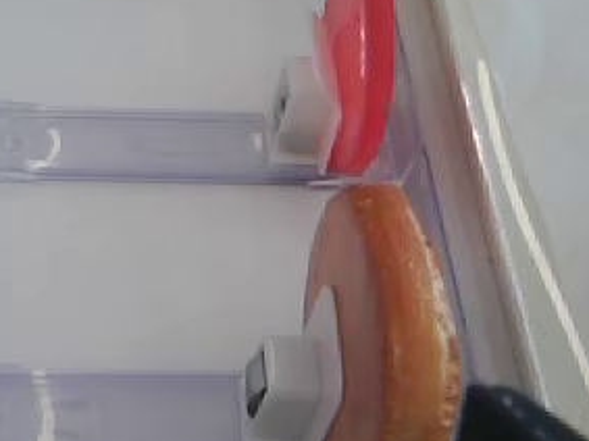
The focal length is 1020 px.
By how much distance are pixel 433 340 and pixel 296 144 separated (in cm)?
14.8

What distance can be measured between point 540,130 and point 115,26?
0.592ft

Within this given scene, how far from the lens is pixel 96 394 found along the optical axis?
330 millimetres

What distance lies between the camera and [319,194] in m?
0.396

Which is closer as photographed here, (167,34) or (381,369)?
(381,369)

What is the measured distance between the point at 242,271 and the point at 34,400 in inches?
3.47

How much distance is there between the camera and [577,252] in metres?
0.402

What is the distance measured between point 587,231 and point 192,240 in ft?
0.496

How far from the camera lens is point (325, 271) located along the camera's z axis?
1.011 feet

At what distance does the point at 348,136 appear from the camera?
1.178 ft

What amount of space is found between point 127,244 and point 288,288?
0.196 feet

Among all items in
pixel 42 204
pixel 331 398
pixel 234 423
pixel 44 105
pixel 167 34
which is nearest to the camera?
pixel 331 398

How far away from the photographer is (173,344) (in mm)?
347

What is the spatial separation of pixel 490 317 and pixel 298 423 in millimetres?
96

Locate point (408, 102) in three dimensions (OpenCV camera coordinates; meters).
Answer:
(0.046, -0.048, 0.428)

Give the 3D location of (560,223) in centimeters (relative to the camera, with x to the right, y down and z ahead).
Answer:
(10.0, 0.1, 40.9)

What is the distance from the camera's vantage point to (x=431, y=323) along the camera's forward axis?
25.4 centimetres

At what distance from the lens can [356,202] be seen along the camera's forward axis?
28.3 centimetres

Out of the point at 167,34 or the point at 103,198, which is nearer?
the point at 103,198

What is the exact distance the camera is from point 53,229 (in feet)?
1.194

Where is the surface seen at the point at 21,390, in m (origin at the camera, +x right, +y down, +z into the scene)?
(-0.089, 0.056, 0.327)

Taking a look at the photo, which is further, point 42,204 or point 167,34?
point 167,34

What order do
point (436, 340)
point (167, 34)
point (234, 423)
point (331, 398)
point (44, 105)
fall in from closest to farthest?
point (436, 340)
point (331, 398)
point (234, 423)
point (44, 105)
point (167, 34)
